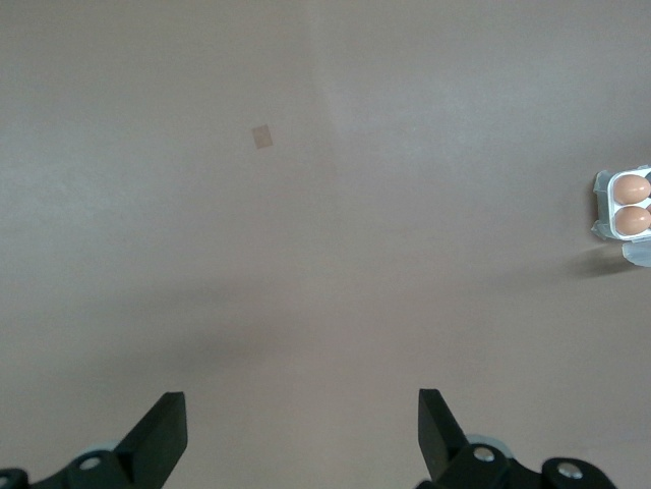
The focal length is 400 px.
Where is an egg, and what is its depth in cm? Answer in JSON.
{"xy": [632, 188], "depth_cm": 54.0}
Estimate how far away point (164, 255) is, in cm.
57.5
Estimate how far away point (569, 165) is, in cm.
57.7
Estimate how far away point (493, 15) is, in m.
0.545
